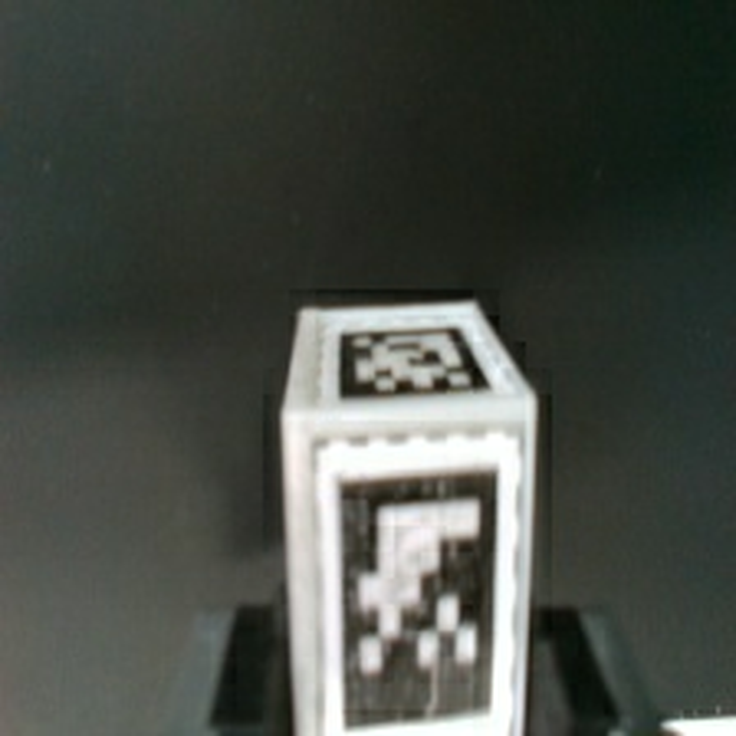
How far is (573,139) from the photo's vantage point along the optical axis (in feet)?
0.296

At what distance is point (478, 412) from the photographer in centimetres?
6.2

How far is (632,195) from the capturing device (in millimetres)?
93

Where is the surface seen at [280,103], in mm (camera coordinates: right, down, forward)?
(-15, -23, 82)

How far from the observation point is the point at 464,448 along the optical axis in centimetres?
6.3

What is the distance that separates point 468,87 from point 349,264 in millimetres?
26

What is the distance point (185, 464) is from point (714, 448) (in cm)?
10.1

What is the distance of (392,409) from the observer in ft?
0.187

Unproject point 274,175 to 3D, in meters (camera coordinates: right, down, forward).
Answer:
(-0.016, -0.017, 0.084)

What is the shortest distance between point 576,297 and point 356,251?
0.041 m

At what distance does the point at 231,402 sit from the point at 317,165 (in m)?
0.027

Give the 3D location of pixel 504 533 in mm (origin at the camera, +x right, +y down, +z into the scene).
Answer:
(17, 12, 66)

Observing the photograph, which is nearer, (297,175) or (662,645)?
(297,175)

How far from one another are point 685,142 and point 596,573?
48 millimetres

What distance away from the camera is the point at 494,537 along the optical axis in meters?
0.066

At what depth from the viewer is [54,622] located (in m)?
0.091

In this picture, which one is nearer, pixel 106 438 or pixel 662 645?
pixel 106 438

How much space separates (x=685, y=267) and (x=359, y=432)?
7.3 cm

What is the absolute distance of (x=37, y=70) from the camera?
77mm

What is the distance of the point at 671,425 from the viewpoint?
101mm

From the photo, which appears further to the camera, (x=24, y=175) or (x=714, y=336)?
(x=714, y=336)
